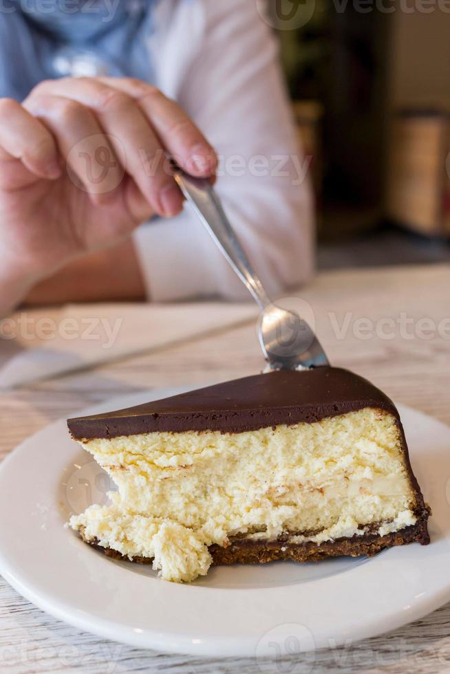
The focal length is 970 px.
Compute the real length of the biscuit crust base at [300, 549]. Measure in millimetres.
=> around 114 mm
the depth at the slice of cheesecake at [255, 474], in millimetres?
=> around 334 mm
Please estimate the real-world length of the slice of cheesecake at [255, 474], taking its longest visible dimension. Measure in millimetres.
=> around 116 mm
